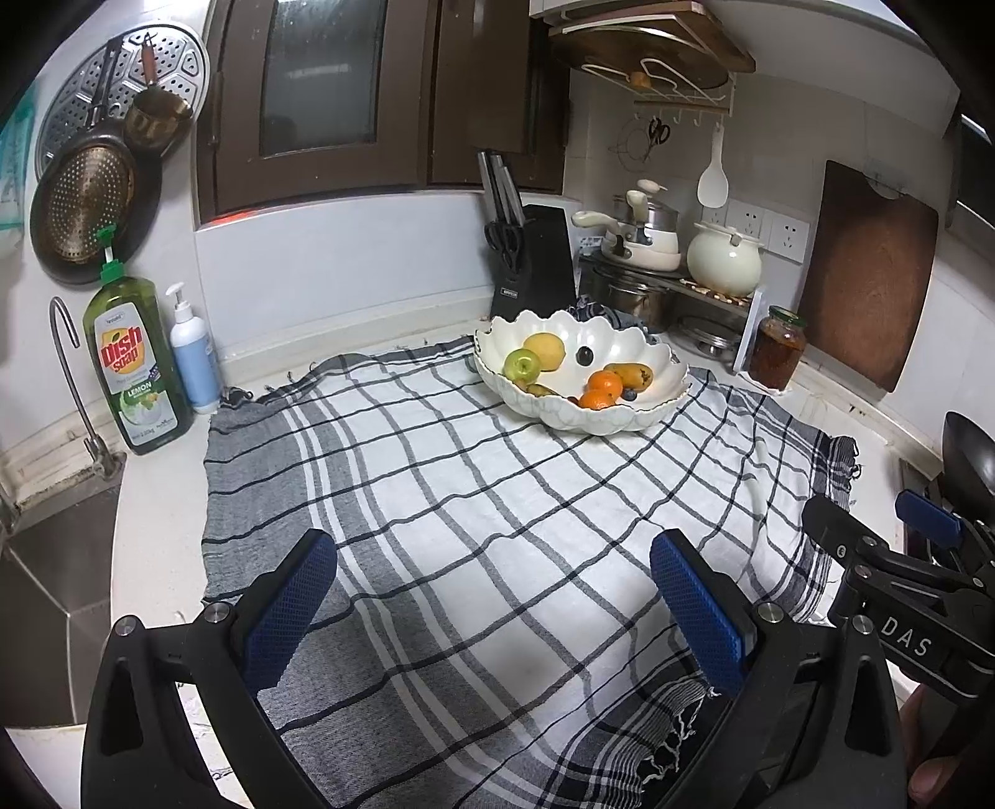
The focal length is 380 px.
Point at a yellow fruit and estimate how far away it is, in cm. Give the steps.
Pixel: (545, 352)
Endpoints: (534, 334), (560, 365)
Span in the image = sqrt((560 - 534)^2 + (365 - 334)^2) = 40 px
True span: about 5.8 cm
Distance = focal length * true span / span in the image = 380 * 5.8 / 40 = 55.1 cm
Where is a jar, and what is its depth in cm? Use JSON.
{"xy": [778, 352], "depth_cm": 54.2}
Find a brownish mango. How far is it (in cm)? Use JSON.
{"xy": [632, 374], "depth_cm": 48.9}
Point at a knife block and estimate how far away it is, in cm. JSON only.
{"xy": [535, 256], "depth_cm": 61.3}
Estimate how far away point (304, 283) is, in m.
0.51
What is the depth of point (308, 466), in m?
0.37
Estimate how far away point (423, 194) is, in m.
0.56
